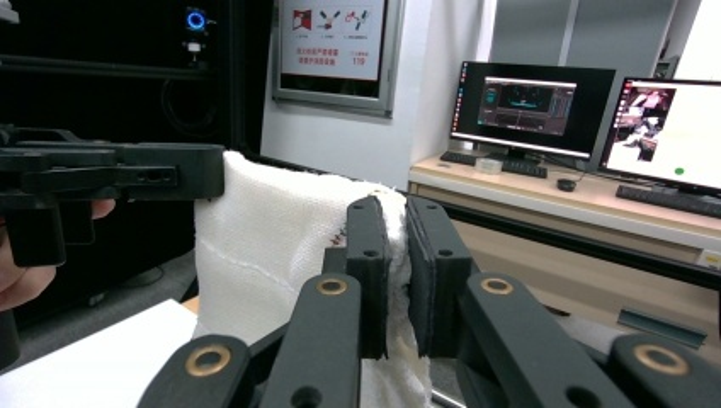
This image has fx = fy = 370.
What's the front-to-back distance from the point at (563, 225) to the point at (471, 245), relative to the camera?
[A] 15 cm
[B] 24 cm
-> B
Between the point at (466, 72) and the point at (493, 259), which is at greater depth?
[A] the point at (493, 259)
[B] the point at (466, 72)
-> B
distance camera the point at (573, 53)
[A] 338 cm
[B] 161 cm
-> B
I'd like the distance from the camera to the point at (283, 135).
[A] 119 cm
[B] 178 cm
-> B
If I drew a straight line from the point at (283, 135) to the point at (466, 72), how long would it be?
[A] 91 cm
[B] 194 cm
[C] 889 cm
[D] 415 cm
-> A
